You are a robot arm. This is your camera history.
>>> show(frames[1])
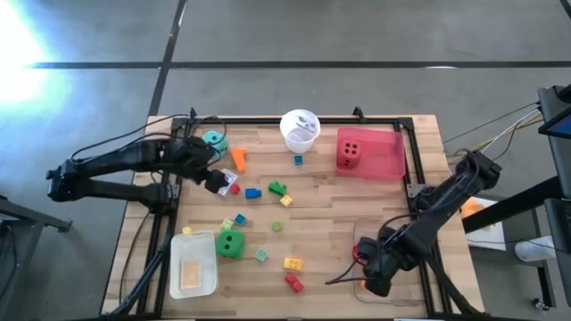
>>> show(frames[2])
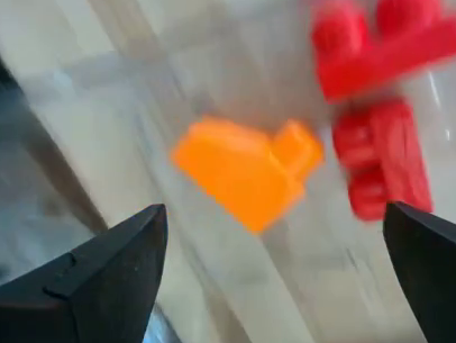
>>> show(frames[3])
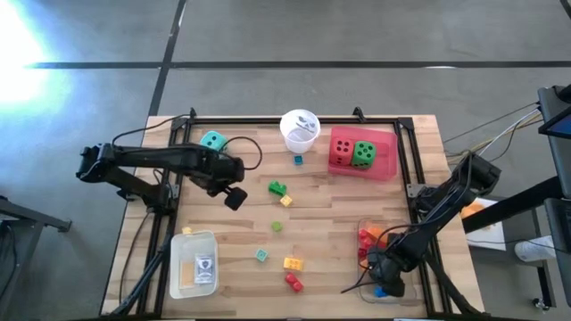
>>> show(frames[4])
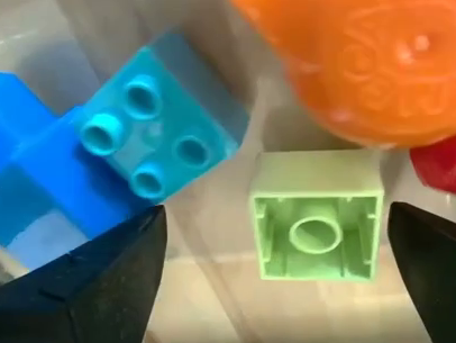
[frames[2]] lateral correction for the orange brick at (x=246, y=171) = left
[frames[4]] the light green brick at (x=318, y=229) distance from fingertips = 1.1 centimeters
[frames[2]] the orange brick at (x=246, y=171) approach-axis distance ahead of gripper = 7.6 centimeters
